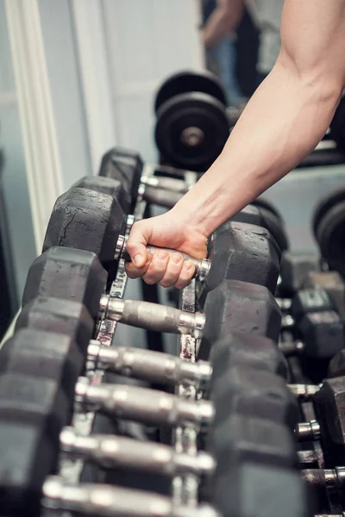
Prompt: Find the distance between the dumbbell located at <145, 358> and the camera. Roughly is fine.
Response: 102 cm.

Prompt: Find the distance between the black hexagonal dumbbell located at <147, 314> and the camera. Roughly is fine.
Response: 111 cm.

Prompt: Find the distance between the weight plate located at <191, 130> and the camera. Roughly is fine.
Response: 193 cm.

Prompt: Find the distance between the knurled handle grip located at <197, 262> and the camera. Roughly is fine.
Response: 123 cm.

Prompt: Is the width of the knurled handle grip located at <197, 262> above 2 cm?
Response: Yes.

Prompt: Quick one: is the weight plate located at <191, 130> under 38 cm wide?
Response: Yes.

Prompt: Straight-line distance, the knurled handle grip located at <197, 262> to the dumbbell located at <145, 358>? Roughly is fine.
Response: 25 cm.

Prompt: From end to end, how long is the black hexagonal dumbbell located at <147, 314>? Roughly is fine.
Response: 31 cm.

